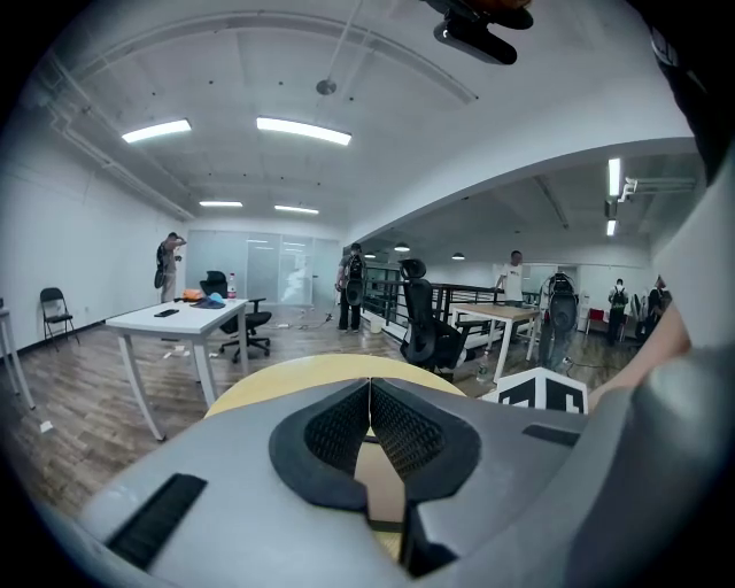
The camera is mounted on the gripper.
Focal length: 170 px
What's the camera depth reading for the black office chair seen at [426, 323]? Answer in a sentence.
The camera's distance to the black office chair seen at [426, 323] comes out to 1.24 m.

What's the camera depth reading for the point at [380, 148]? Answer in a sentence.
The camera's distance to the point at [380, 148] comes out to 2.93 m.

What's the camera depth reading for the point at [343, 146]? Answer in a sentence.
The camera's distance to the point at [343, 146] comes out to 2.90 m.

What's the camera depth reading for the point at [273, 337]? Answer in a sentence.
The camera's distance to the point at [273, 337] comes out to 2.52 m.

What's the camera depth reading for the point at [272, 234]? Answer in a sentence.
The camera's distance to the point at [272, 234] comes out to 5.01 m.

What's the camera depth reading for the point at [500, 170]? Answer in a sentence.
The camera's distance to the point at [500, 170] comes out to 1.31 m.

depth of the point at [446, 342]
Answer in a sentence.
The camera sees the point at [446, 342] at a depth of 1.21 m.

